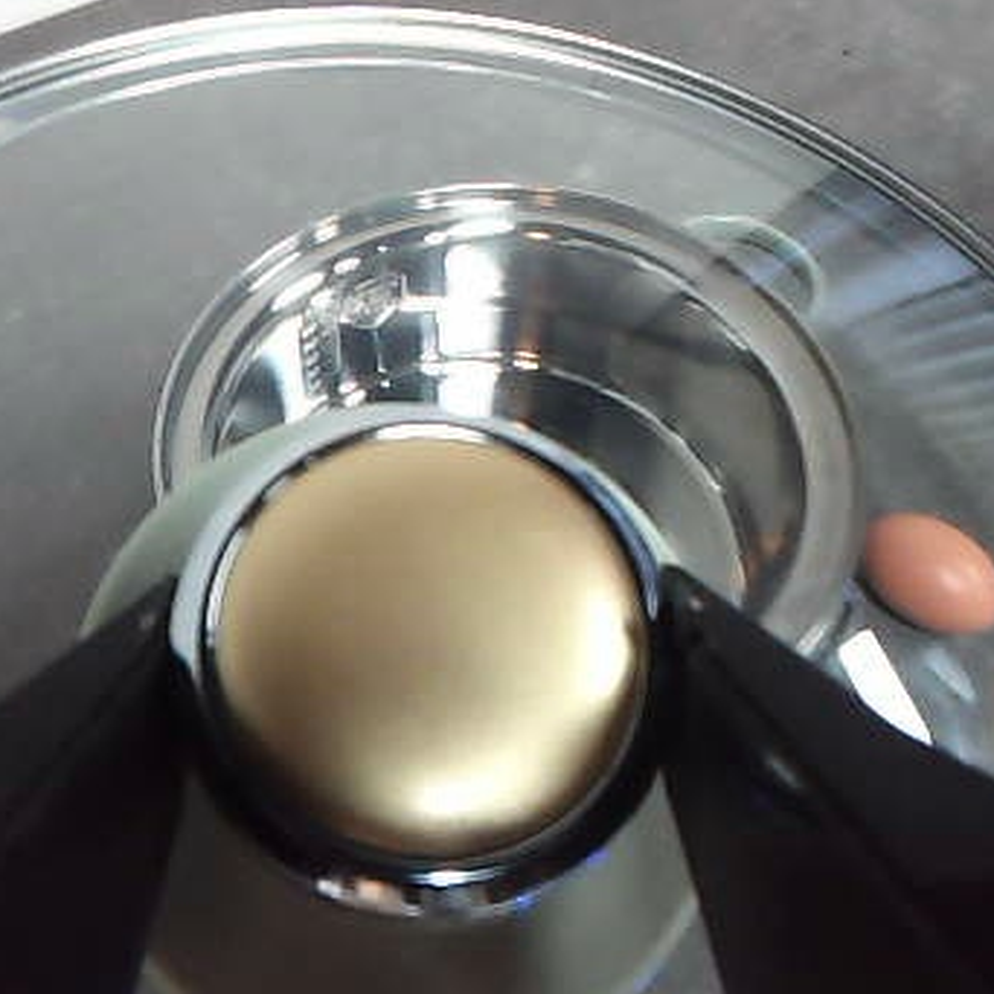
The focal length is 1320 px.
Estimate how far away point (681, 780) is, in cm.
11.4
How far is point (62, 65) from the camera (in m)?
0.280
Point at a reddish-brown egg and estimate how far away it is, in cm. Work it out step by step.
Position in the image: (934, 576)
Opposite edges: (912, 619), (956, 530)
Size in pixels = sqrt((956 - 912)^2 + (619 - 530)^2) = 99 px
Actual size ≈ 4.0 cm
Distance from the camera = focal length * actual size / size in pixels = 1320 * 4.0 / 99 = 53.3 cm
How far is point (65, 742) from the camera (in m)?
0.094
